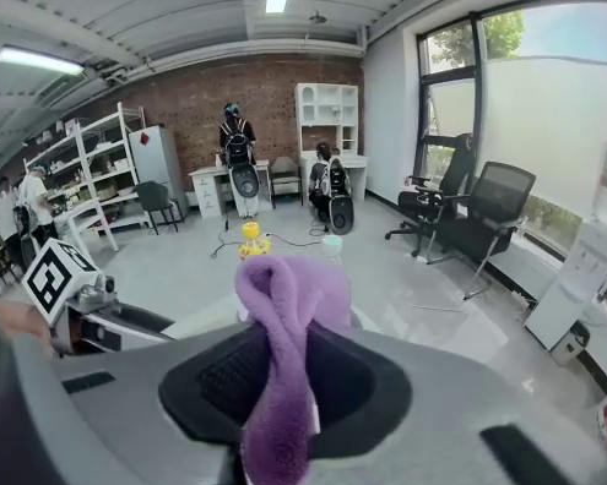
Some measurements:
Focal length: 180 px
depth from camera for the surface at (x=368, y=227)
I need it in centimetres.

That's 233.8 centimetres.

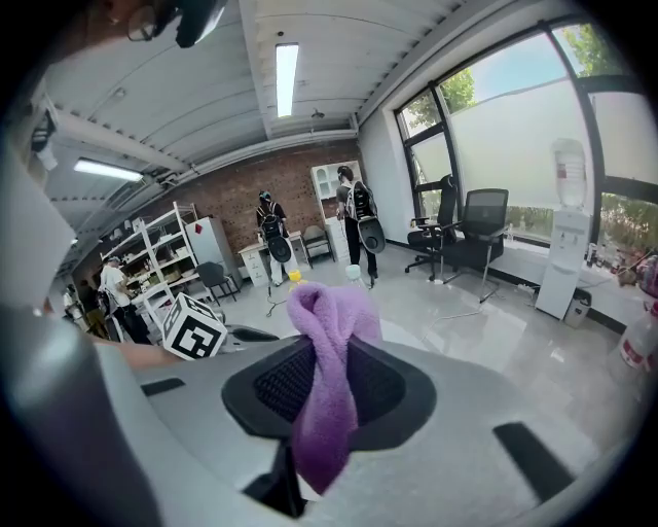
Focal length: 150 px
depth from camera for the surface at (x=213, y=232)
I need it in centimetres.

That's 245.8 centimetres.

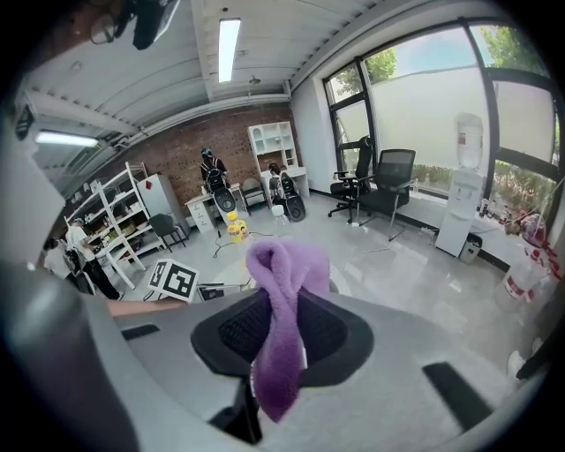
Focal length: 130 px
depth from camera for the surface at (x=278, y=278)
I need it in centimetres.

That's 9.4 centimetres.

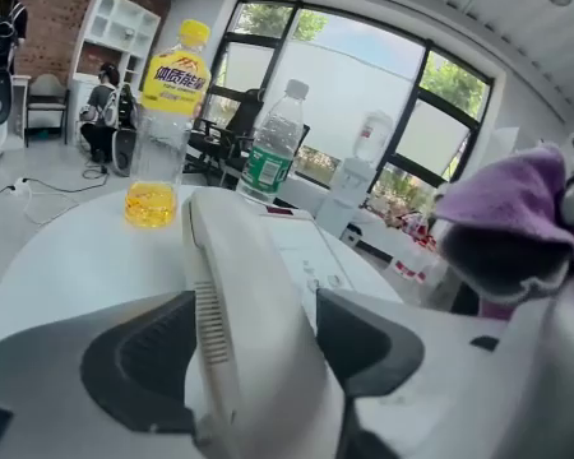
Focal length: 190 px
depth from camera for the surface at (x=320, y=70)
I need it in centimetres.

That's 191.1 centimetres.

